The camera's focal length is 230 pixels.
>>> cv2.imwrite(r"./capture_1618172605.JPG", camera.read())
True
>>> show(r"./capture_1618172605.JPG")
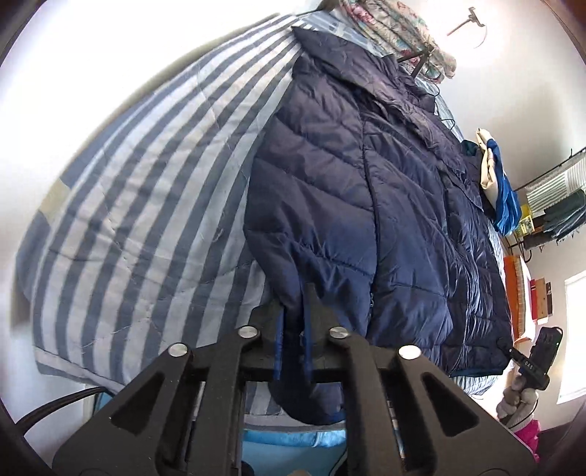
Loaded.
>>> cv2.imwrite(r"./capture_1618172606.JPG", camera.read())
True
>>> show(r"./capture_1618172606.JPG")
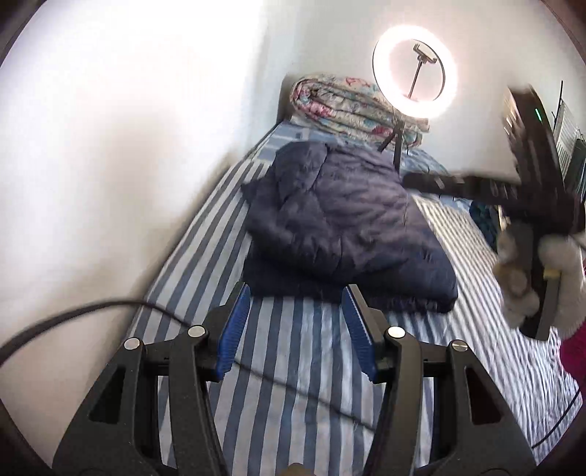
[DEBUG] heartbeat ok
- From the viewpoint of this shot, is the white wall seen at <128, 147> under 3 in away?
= no
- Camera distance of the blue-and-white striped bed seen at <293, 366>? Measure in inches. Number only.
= 7.0
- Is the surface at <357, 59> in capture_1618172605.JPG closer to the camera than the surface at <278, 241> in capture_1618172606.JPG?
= no
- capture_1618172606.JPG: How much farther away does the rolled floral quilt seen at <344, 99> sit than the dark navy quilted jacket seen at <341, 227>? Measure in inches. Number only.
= 25.8
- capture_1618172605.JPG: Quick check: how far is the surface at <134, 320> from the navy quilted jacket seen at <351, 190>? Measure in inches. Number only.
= 7.2
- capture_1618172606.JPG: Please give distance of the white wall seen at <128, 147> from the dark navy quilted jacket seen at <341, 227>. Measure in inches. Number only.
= 9.8
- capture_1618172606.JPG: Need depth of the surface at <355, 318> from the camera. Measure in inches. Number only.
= 3.5
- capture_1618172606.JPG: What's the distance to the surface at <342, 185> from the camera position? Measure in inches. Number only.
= 13.6
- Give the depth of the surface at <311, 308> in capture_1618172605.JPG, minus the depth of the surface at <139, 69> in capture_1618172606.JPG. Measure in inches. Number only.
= -1.3
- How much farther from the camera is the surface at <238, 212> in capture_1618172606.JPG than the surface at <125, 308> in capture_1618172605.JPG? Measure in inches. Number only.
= 9.6
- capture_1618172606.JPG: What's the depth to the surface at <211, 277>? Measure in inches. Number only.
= 9.4
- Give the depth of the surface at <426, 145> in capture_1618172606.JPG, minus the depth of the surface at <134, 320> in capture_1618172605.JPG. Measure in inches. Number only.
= 50.4
